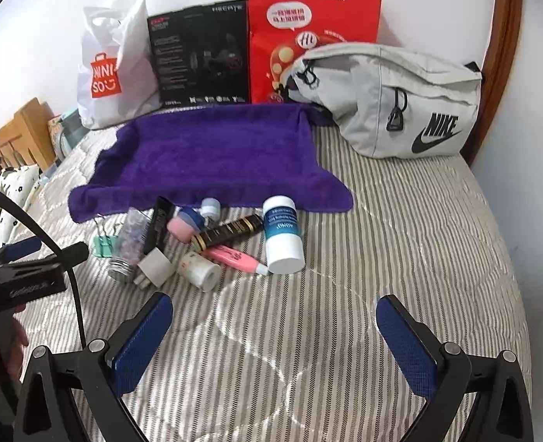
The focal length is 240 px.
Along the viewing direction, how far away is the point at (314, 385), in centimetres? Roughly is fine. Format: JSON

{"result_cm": 17}

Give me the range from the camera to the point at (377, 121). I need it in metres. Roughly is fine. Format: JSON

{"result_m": 0.30}

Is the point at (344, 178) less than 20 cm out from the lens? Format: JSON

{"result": false}

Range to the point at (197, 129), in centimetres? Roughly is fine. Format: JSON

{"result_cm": 40}

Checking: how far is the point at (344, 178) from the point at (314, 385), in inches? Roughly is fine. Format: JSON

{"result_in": 10}

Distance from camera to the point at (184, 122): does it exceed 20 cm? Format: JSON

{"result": true}

